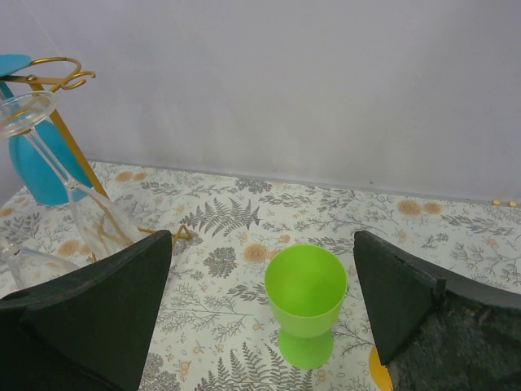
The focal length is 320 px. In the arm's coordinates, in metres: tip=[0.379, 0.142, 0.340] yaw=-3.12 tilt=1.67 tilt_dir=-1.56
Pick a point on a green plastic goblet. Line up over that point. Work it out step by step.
Green plastic goblet: pixel (306, 278)
Going straight down, the gripper lands: below the picture
Gap right in the picture ≈ 0.025 m
Gap up in the picture ≈ 0.106 m
Picture right, in the arm's axes = (cos(yaw), sin(yaw)) = (cos(-3.12), sin(-3.12)) = (-1.000, -0.022)
Picture up, in the arm's axes = (-sin(yaw), cos(yaw)) = (0.022, -1.000)
Move = gap right * picture right + gap up * picture up = 0.025 * (-1.000, -0.022) + 0.106 * (0.022, -1.000) = (-0.023, -0.107) m
Target = tip + move = (0.379, 0.142) + (-0.023, -0.107) = (0.356, 0.035) m
Distance to move = sqrt((-0.023)^2 + (-0.107)^2) = 0.109 m
Already lined up (within 0.02 m)? 0.109 >= 0.02, so no
